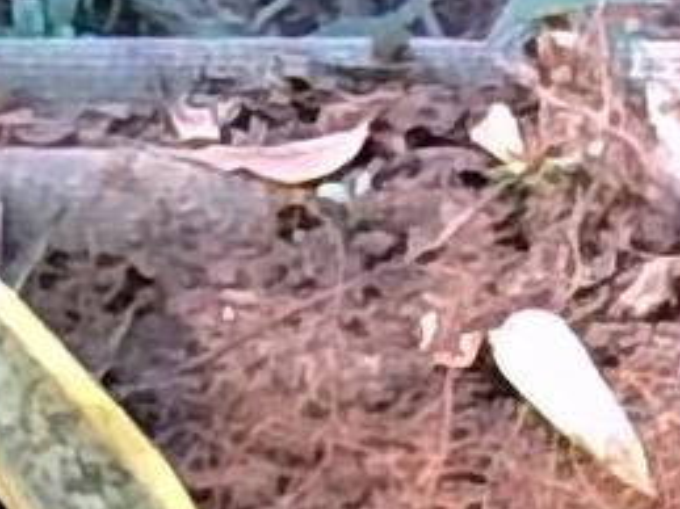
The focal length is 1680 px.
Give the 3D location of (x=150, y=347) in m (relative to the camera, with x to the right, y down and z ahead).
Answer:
(-0.055, 0.027, 0.491)

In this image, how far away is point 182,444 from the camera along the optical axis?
18.15 inches

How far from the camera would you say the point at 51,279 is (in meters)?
0.518

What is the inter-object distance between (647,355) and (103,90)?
21.2cm

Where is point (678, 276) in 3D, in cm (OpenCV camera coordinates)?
(10.2, 0.7, 50.0)

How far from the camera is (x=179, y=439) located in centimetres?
46.3

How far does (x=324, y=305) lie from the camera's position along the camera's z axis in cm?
50.5

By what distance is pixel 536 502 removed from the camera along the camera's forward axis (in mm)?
437

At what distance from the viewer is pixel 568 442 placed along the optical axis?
0.455m

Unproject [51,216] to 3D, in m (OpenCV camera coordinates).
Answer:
(-0.091, -0.012, 0.533)

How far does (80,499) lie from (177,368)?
0.674 ft

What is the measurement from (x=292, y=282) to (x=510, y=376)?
0.260ft

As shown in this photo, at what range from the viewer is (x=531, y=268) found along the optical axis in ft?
1.642

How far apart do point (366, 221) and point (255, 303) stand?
0.145 feet

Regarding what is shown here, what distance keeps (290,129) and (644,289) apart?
136 mm

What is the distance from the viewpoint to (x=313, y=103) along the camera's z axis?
0.570m

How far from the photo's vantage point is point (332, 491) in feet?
1.474
